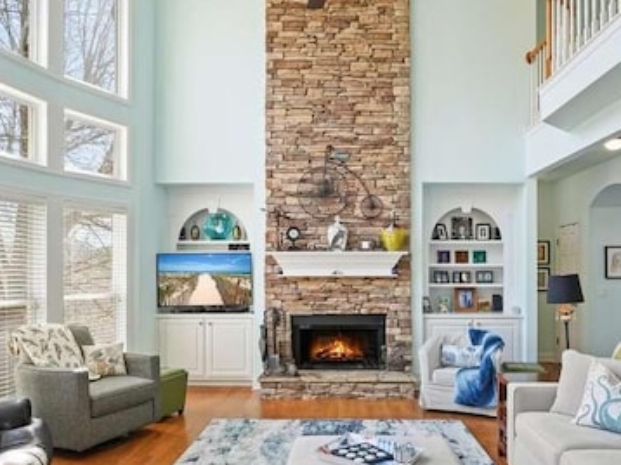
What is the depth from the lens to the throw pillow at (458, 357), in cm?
533.6
